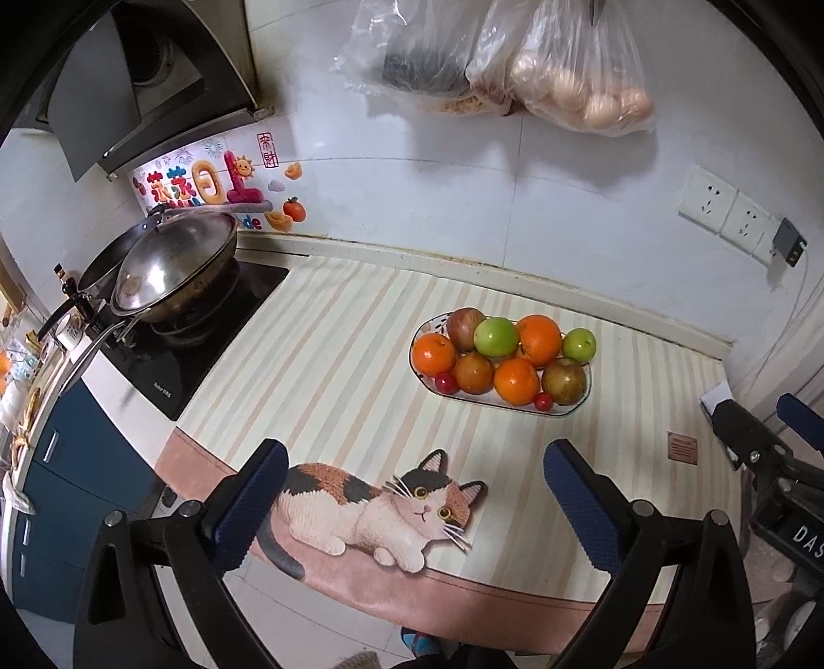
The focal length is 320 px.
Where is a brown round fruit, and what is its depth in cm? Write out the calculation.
Position in the image: (473, 372)
Endpoints: (465, 354), (483, 393)
Apparent size = √((483 - 465)² + (393 - 354)²) = 43 px
Actual size ≈ 5.6 cm
Distance from the camera = focal length · actual size / apparent size = 320 · 5.6 / 43 = 41.7 cm
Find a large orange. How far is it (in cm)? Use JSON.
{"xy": [516, 380], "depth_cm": 38.6}
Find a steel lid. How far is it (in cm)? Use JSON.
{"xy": [170, 254], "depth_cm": 42.3}
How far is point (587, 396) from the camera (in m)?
0.43
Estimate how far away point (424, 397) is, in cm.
44.5
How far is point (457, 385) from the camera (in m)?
0.41
